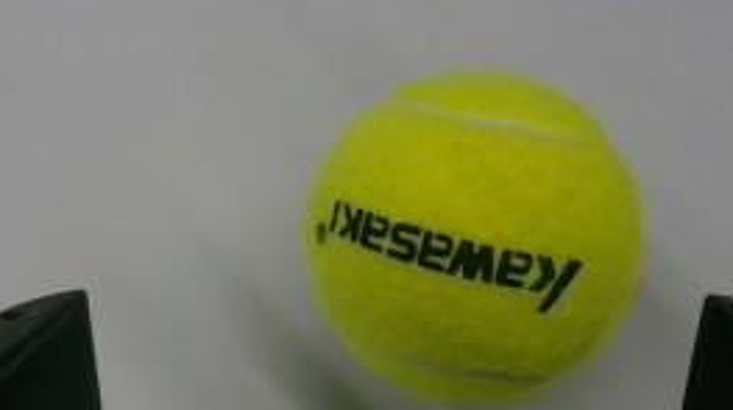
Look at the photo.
(1) I'm curious how wide the tennis ball @ (472, 235) is.
[1] 0.06 m
[2] 0.03 m
Solution: 1
(2) Give me the depth of the tennis ball @ (472, 235).
[1] 0.13 m
[2] 0.10 m
Solution: 2
